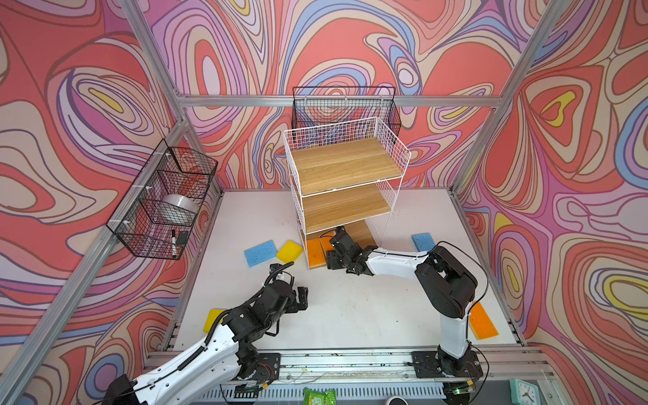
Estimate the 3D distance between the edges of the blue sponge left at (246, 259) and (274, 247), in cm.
11.6
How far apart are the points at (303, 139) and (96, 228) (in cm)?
57.9
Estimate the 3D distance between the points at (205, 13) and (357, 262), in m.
0.873
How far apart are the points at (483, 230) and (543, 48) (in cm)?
66.1
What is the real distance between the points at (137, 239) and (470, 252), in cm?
115.6
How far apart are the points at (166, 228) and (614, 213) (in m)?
1.176
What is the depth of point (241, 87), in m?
0.907
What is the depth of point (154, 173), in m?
0.750
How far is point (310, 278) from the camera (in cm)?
93.6
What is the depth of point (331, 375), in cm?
73.4
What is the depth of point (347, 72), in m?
0.883
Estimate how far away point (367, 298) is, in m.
0.884
